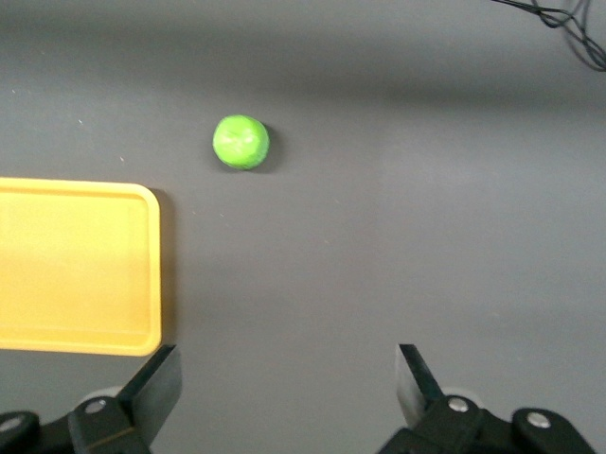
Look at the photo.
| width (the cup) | not visible |
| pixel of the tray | 142,340 |
